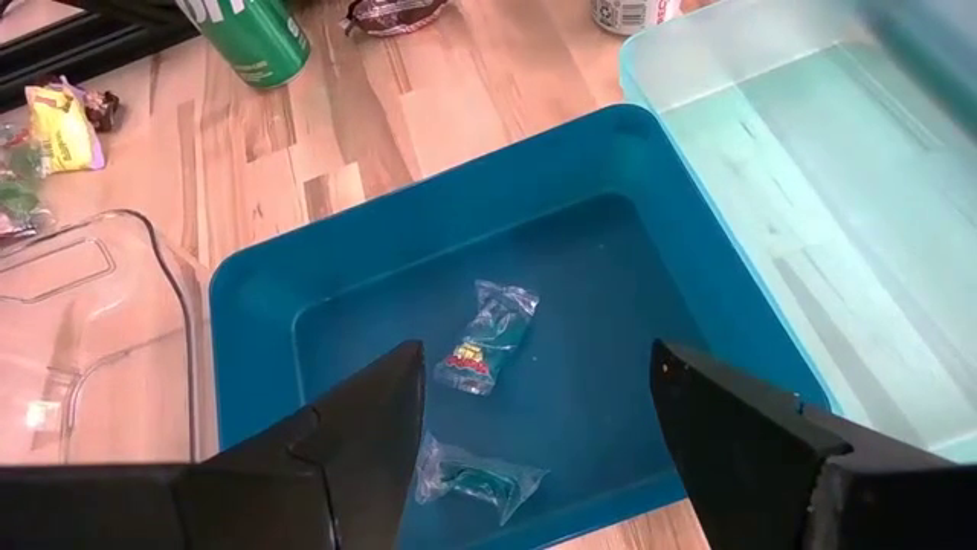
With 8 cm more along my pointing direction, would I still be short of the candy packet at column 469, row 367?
yep
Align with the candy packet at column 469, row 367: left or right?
left
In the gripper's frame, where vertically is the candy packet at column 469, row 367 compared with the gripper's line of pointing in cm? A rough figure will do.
9 down
